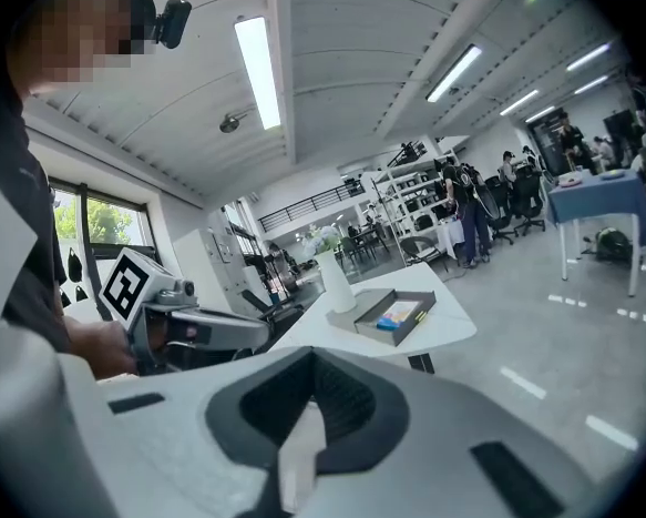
Q: I'd like the distance from the camera to pixel (277, 128).
A: 6.6 feet.
Q: Could you check which is nearer to the camera, pixel (388, 193) or pixel (297, 136)?
A: Pixel (297, 136).
Q: Would you say pixel (224, 252) sits under 10 feet away from the camera? True or false?
A: True.
Q: what depth is pixel (304, 158) at
A: 9.5 feet.
